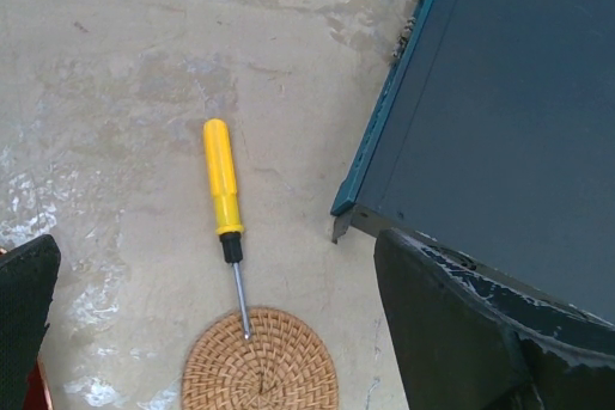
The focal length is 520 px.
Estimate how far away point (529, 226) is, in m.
0.330
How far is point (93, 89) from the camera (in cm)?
37.0
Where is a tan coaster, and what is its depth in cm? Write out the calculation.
Position in the image: (259, 381)
Endpoints: (184, 371), (334, 371)
Size in the image = 334 - 184 = 150 px
Physical size ≈ 9.4 cm
Depth = focal length * physical size / size in the image = 520 * 9.4 / 150 = 32.6 cm
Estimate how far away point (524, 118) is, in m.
0.356
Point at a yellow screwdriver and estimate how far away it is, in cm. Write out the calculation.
Position in the image: (215, 132)
Endpoints: (212, 120), (247, 338)
Size in the image = sqrt((247 - 212)^2 + (338 - 120)^2) = 221 px
Physical size ≈ 14.5 cm
Depth = focal length * physical size / size in the image = 520 * 14.5 / 221 = 34.1 cm
